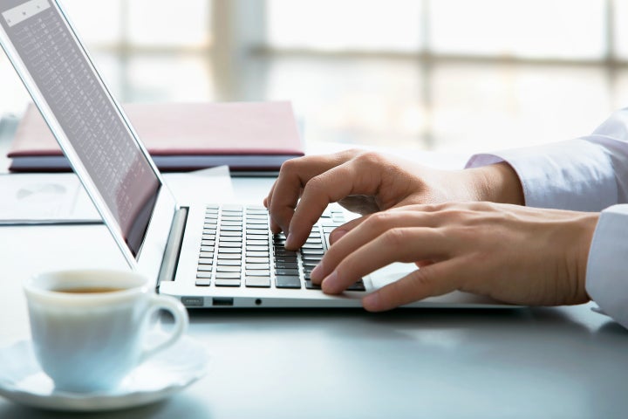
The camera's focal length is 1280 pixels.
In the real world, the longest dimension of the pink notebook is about 26.8 centimeters.
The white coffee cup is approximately 7.8 centimeters in width.
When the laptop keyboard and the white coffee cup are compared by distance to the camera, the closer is the white coffee cup.
